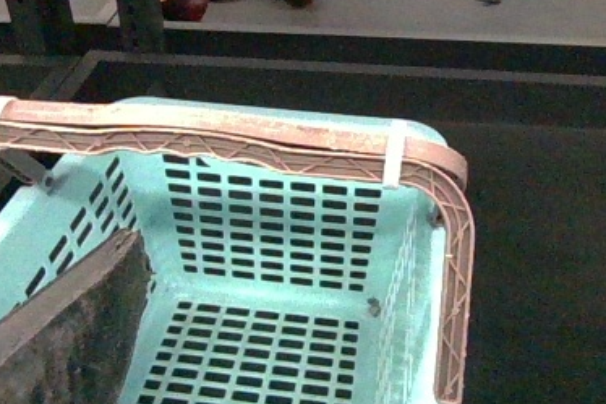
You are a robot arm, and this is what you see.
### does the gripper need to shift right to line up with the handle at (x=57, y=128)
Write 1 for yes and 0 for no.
0

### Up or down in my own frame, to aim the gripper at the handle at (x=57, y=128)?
In gripper coordinates, pointing straight at the handle at (x=57, y=128) requires the gripper to move down.

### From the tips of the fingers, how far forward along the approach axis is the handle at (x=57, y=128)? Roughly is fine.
The remaining forward travel before the fingers are even with the handle at (x=57, y=128) is 20 cm.

